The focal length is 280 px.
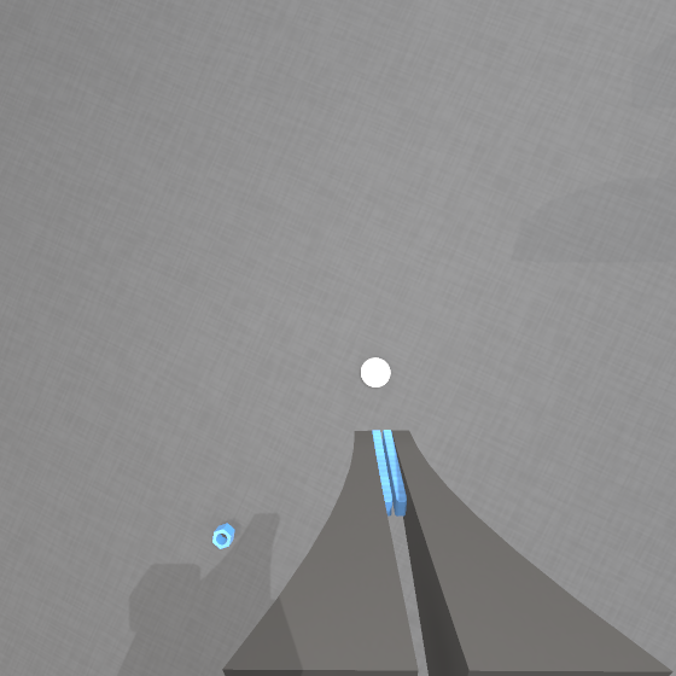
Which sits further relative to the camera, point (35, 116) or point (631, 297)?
point (35, 116)

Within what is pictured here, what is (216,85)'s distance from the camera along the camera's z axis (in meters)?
0.21

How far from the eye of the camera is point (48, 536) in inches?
8.54

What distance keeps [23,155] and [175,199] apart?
0.13m

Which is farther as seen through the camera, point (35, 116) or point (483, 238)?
point (35, 116)

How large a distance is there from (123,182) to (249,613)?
336mm

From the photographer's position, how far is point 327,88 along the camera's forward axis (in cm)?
20.3

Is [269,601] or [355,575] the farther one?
[269,601]

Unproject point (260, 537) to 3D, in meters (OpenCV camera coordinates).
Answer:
(-0.057, 0.147, 0.205)

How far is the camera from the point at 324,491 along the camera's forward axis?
202 millimetres

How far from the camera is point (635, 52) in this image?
0.619 ft

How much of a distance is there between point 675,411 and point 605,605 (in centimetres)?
13.9

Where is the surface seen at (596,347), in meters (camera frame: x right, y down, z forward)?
(0.176, 0.006, 0.190)

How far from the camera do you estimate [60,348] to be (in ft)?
0.71

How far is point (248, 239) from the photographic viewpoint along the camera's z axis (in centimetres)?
20.7

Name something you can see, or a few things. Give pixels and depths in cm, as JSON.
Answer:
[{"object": "coin", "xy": [376, 372], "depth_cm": 19.8}, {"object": "nut", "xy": [221, 540], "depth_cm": 20.4}]

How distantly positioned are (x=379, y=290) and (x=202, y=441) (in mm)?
172

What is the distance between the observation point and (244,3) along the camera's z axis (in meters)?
0.21
